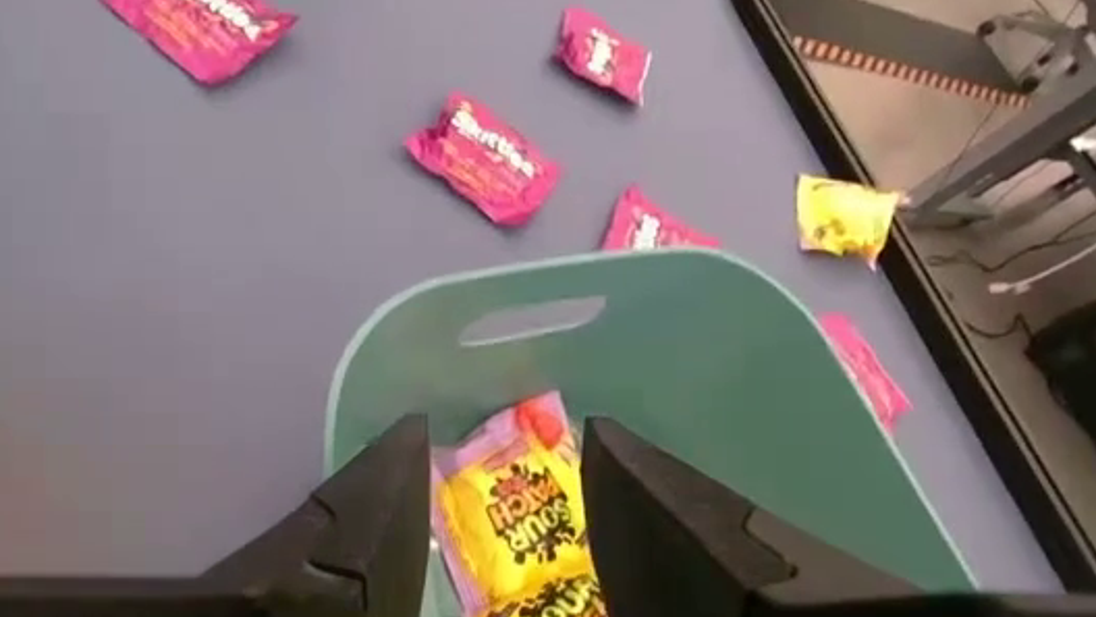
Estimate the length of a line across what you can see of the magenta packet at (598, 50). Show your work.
True size: about 7.0 cm
Edges: (561, 32), (647, 75)
Apparent size = sqrt((647 - 561)^2 + (75 - 32)^2) = 96 px
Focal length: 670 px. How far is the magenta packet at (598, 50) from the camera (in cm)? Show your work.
Depth = focal length * true size / apparent size = 670 * 7.0 / 96 = 48.9 cm
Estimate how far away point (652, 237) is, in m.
0.410
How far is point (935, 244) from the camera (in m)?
2.127
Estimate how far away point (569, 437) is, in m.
0.302
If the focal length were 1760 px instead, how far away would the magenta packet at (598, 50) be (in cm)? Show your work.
Depth = focal length * true size / apparent size = 1760 * 7.0 / 96 = 128.3 cm
